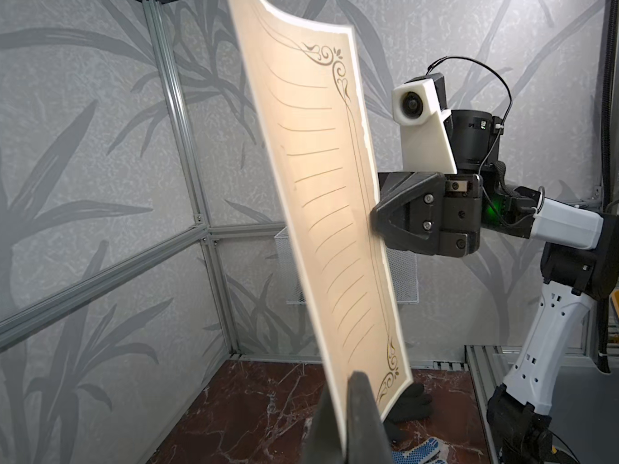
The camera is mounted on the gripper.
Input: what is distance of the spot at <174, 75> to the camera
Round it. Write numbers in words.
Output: Eighty-five centimetres
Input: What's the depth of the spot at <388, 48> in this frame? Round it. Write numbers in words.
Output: Sixty-seven centimetres
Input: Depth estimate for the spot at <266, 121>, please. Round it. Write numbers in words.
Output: Ten centimetres
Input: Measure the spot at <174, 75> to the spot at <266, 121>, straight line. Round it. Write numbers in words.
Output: Ninety centimetres
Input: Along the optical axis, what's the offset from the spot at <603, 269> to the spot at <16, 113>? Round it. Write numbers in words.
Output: Eighteen centimetres
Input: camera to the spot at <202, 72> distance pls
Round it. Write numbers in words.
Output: Eighty-three centimetres
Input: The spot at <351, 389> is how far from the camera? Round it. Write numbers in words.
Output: Nine centimetres
